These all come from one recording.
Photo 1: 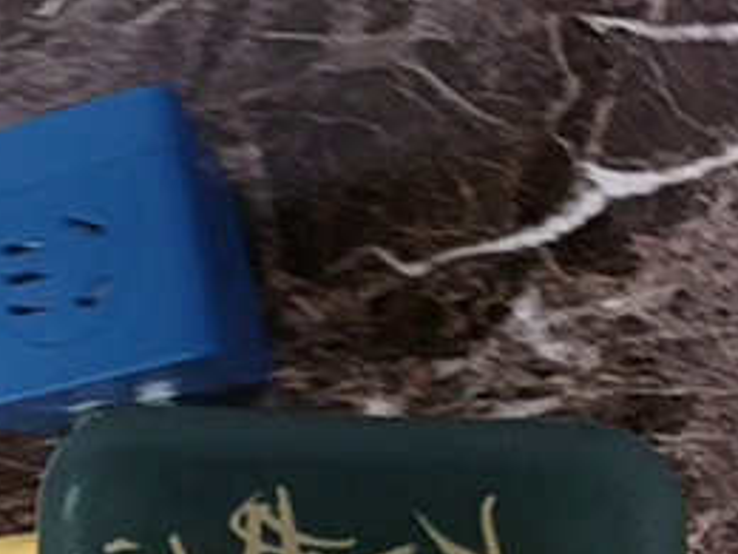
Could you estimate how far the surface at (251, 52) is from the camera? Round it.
roughly 26 cm
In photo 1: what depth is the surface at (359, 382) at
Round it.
roughly 24 cm
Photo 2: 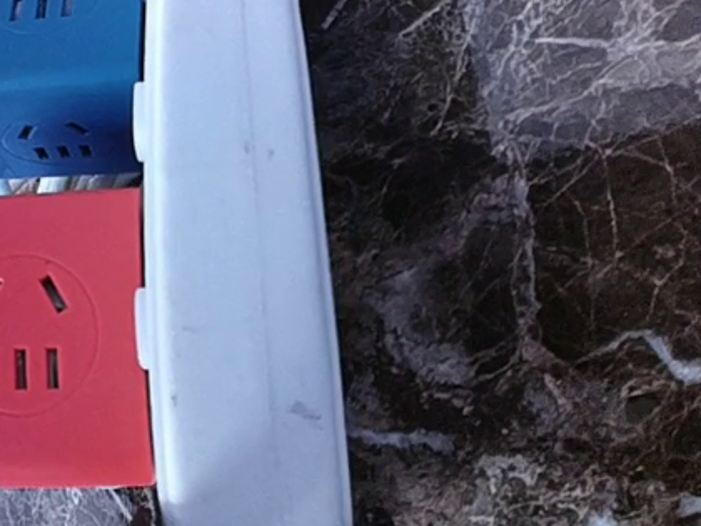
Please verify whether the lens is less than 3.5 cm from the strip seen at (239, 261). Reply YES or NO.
NO
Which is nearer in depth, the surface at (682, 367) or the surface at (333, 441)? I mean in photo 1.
the surface at (333, 441)
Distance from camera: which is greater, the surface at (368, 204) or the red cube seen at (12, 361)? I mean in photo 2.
the surface at (368, 204)
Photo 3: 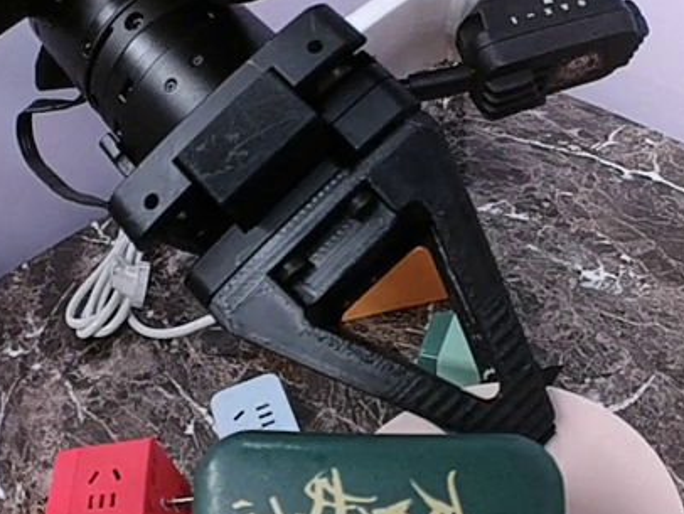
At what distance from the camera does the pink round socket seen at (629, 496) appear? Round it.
roughly 12 cm
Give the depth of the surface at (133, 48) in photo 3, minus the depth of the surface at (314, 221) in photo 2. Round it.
6 cm
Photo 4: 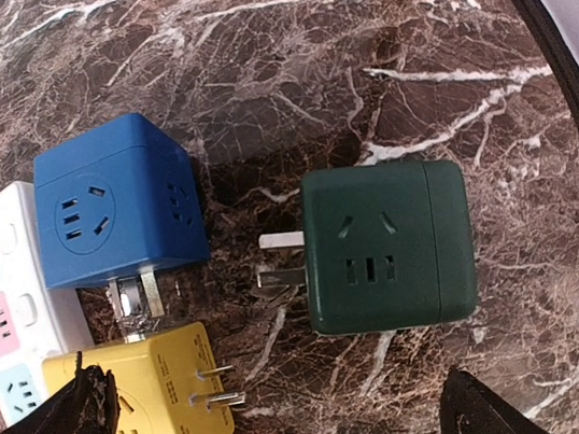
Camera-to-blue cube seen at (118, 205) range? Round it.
roughly 13 cm
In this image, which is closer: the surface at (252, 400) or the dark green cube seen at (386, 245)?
the dark green cube seen at (386, 245)
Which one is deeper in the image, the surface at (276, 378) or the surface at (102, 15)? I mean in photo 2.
the surface at (102, 15)
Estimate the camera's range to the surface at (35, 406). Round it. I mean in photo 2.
roughly 9 cm
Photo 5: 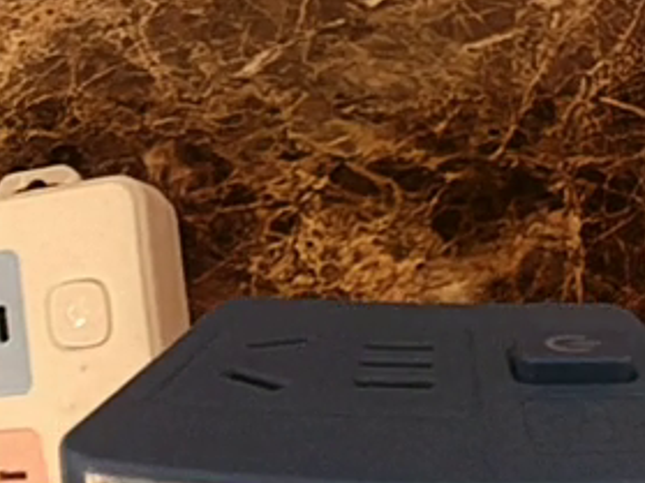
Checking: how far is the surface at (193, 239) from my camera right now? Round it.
roughly 21 cm
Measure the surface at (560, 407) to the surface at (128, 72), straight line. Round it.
roughly 17 cm
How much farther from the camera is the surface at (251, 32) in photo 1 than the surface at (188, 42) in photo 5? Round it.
5 cm
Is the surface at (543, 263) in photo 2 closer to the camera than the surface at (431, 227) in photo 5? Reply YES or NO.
YES
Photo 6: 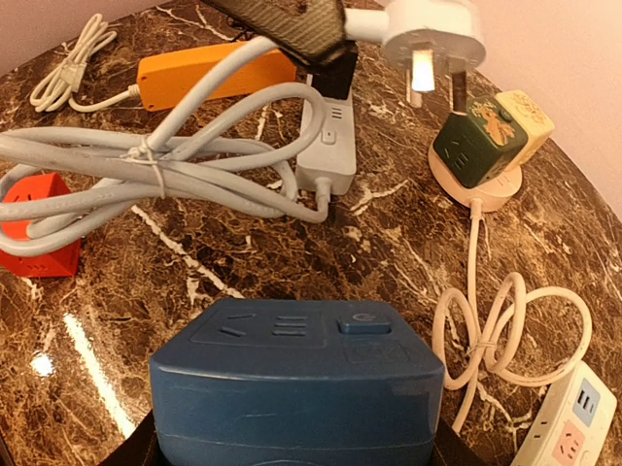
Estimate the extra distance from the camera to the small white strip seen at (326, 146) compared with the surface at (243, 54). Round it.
roughly 14 cm
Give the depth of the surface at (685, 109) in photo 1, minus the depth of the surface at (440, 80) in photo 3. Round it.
9 cm
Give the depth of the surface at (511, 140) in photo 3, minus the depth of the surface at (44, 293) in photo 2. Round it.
46 cm
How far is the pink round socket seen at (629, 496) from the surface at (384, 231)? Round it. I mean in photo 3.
roughly 9 cm
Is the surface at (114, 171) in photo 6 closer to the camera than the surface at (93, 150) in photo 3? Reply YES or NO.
YES
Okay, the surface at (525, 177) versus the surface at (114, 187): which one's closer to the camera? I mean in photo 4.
the surface at (114, 187)
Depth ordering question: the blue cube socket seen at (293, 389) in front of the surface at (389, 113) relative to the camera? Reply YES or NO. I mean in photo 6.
YES
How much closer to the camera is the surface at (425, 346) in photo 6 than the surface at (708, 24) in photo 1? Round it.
18 cm
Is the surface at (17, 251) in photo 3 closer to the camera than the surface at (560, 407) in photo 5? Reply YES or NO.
NO
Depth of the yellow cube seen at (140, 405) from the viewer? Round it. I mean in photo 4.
roughly 11 cm
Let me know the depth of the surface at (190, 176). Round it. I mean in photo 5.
roughly 21 cm
